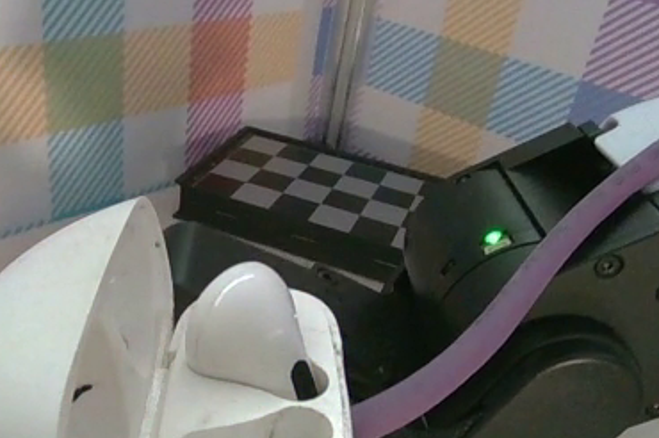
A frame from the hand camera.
Q1. If I poke the right side of the lid, as seen in the image, does it move closer to the white earbud seen at [244, 333]?
A1. no

Q2. If the lid were moved to the other side of the white earbud seen at [244, 333], which way would it travel in the picture, left or right?
A2. right

Q3. After a quarter turn to the left, which edge would the charging case seen at [86, 435] be closer to, the bottom or top?
A3. bottom

